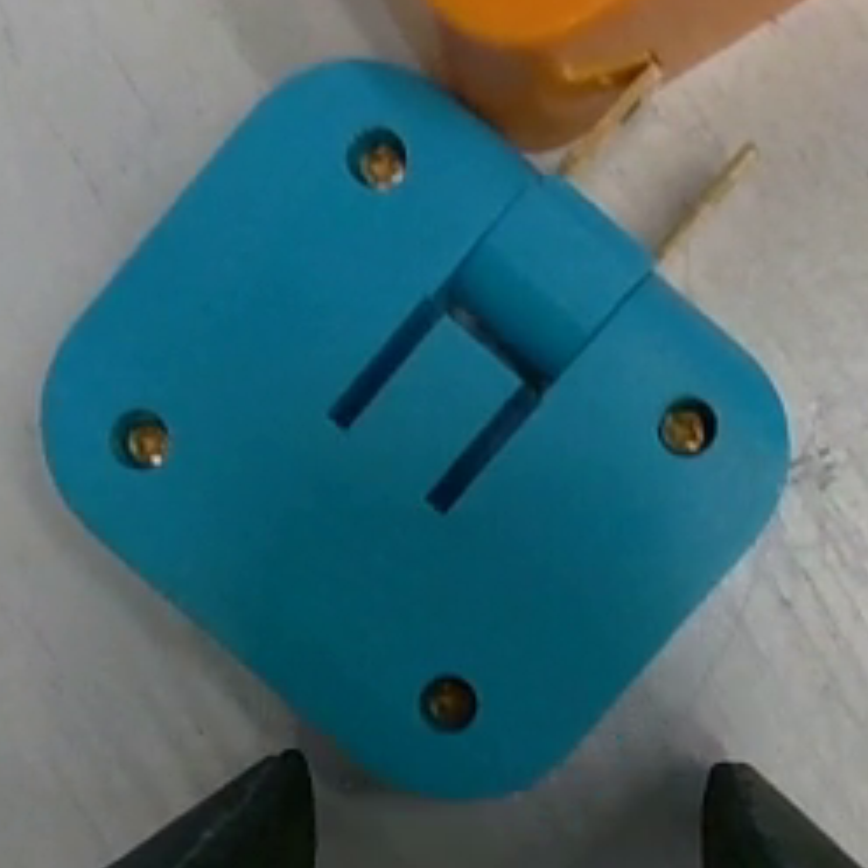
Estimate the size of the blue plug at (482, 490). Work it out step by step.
True size: about 6.3 cm
Edges: (166, 217), (659, 643)
Apparent size = sqrt((659 - 166)^2 + (643 - 217)^2) = 652 px
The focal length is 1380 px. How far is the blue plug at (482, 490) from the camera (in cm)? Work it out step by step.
Depth = focal length * true size / apparent size = 1380 * 6.3 / 652 = 13.3 cm
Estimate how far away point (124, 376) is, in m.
0.133
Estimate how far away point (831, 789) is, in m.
0.151
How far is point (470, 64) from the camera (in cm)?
12.6
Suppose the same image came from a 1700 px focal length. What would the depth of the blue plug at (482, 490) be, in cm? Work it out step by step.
Depth = focal length * true size / apparent size = 1700 * 6.3 / 652 = 16.4 cm
